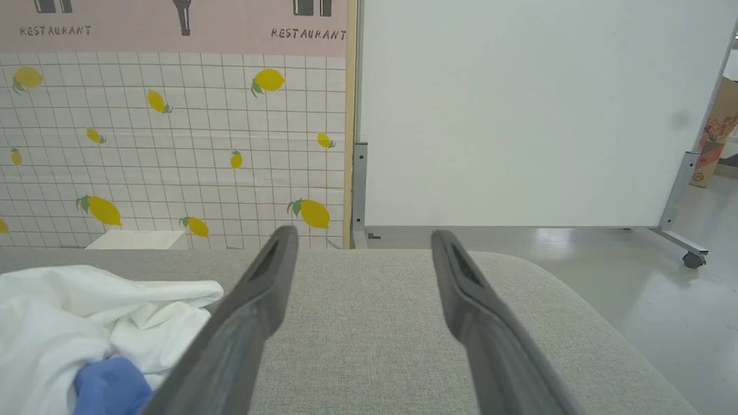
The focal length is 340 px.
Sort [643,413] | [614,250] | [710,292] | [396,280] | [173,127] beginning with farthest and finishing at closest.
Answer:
1. [614,250]
2. [710,292]
3. [173,127]
4. [396,280]
5. [643,413]

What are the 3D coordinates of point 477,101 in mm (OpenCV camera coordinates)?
(333, -327, 1055)

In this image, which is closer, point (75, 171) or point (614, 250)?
point (75, 171)

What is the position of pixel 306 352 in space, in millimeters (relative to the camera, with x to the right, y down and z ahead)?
(-53, 123, 283)

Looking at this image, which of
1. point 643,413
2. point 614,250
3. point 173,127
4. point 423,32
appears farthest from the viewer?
point 614,250

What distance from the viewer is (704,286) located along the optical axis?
1.167 m

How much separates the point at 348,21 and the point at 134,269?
2.236 feet

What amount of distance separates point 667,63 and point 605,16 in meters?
0.276

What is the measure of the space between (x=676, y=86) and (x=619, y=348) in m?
1.179

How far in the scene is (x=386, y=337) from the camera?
0.309m

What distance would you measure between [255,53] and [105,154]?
1.586ft

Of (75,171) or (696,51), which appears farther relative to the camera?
(696,51)

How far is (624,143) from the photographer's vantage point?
3.779 ft

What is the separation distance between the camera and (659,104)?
43.72 inches

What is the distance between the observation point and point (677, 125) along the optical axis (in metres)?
1.144

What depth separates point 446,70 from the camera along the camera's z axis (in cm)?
101.2

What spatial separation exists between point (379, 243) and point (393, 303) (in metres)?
0.865

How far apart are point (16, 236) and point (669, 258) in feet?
7.350

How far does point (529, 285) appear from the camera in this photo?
1.436ft

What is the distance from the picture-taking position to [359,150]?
106.0 centimetres

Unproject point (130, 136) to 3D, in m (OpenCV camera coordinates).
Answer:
(-0.612, -0.184, 0.823)

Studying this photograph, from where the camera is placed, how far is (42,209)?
2.871 feet
